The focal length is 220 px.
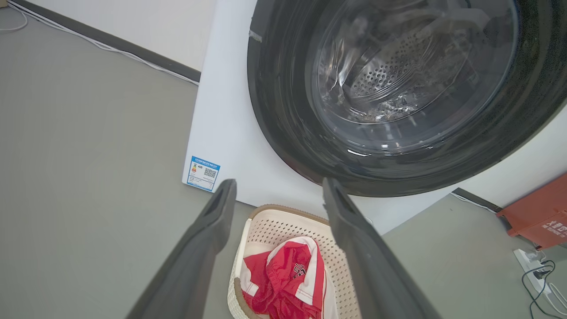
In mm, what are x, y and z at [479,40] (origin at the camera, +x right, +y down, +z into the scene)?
(310, -176, 320)

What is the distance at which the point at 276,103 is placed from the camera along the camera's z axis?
0.391 metres

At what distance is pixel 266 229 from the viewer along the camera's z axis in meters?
0.517

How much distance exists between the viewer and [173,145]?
2.180 ft

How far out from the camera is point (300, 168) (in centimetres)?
47.0

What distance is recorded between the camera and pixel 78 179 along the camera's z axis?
49.9 cm

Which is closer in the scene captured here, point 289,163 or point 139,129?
point 289,163

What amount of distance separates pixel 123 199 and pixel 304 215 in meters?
0.429

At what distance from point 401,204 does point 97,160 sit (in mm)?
790

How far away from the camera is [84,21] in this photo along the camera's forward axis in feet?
2.602

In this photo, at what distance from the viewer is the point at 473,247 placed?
0.892 meters

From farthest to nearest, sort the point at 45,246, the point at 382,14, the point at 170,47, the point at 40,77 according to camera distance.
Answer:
the point at 170,47 > the point at 40,77 > the point at 45,246 > the point at 382,14

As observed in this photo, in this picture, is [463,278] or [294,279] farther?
[463,278]

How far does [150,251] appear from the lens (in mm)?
461

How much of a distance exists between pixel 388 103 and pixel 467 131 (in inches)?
5.88

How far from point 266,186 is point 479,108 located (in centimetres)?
46.7

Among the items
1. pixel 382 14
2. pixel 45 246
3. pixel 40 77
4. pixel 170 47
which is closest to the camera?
pixel 382 14

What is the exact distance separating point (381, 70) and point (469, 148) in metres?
0.223

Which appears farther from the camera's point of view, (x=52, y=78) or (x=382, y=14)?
(x=52, y=78)

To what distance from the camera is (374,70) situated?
0.392 metres

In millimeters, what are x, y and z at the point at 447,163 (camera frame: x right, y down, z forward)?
(330, 20, 421)

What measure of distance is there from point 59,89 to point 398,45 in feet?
3.002

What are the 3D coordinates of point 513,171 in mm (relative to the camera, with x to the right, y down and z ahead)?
(1059, 82, 932)
